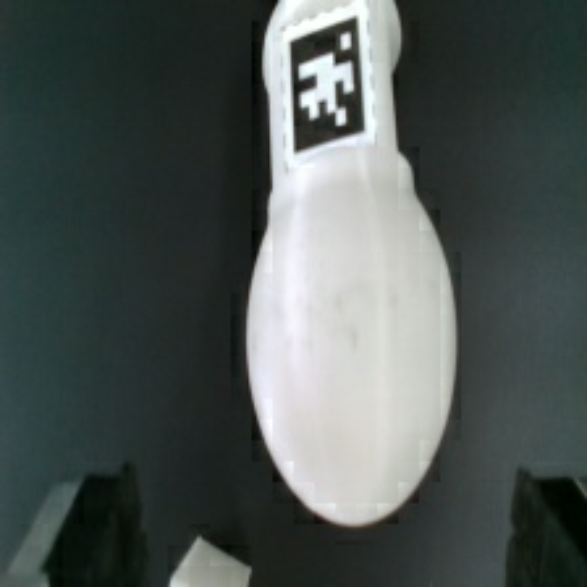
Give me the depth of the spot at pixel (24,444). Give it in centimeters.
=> About 15.5 cm
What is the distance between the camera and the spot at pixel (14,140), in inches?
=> About 6.4 in
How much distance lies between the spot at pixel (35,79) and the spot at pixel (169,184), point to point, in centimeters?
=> About 5.9 cm
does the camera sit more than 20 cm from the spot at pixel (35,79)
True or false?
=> False
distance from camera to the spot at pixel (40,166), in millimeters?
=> About 162 mm
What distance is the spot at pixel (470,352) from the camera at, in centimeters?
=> About 15.3 cm
